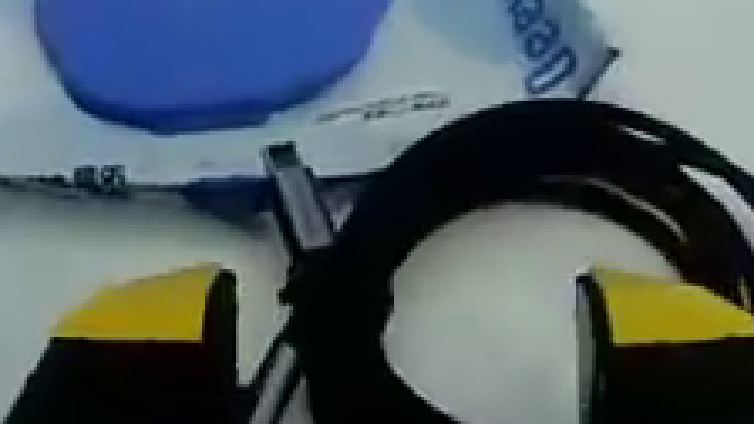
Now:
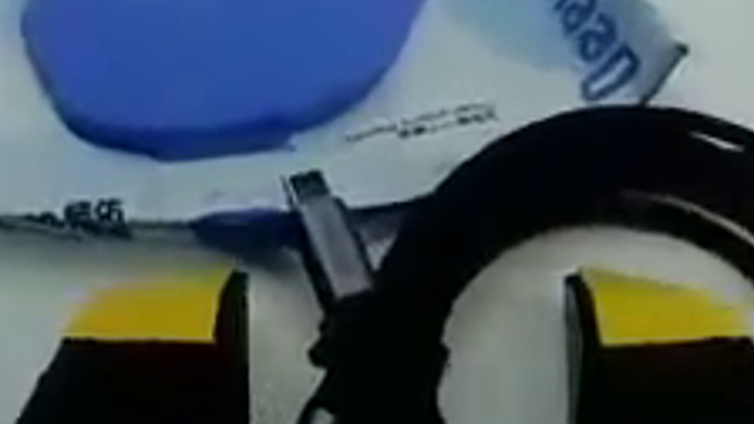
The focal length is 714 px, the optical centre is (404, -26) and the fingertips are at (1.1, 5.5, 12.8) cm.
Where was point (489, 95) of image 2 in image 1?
[444, 85]
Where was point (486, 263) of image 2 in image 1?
[433, 229]
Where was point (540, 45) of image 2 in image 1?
[492, 42]
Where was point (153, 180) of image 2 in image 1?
[149, 150]
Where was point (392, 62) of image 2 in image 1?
[361, 53]
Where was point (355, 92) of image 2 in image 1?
[327, 78]
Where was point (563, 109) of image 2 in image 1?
[509, 100]
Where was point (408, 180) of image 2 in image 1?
[368, 155]
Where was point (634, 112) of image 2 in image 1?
[571, 105]
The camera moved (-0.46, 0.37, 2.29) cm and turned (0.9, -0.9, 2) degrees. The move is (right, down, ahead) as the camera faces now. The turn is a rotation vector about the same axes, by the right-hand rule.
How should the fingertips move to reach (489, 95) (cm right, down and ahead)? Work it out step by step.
Same point in image 1: (444, 85)
Lens distortion: small
Without the rotation = (444, 85) rotated by (-0.9, 0.9, -2) degrees = (459, 95)
Shift in x = 459 - 489 = -30 px
Pixels from centre = 459 - 404 = 55 px
Depth = (focal length * move right - pixels from centre * move ahead) / shift = (714 * (-0.46) - 55 * 2.29) / (-30) = (-328.44 - 125.95) / (-30) = -454.39 / (-30) = 15.1 cm
Right of the camera = (x - centre x) * depth / focal length = (489 - 404) * 15.1 / 714 = 1.8 cm
Down from the camera = (y - centre y) * depth / focal length = (95 - (-26)) * 15.1 / 714 = 2.6 cm
From the fingertips = (right, down, depth) - fingertips = (1.8, 2.6, 15.1) - (1.1, 5.5, 12.8) = (0.7, -2.9, 2.3) cm
Between the fingers? no
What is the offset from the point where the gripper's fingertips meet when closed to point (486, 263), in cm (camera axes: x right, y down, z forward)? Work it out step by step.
Same point in image 1: (433, 229)
Lens distortion: too large to triangulate
Estimated depth: about 12.9 cm
Right of the camera: about 1.6 cm
Down from the camera: about 5.6 cm
From the fingertips = (right, down, depth) - fingertips = (1.6, 5.6, 12.9) - (1.1, 5.5, 12.8) = (0.5, 0.1, 0.1) cm
Between the fingers? yes
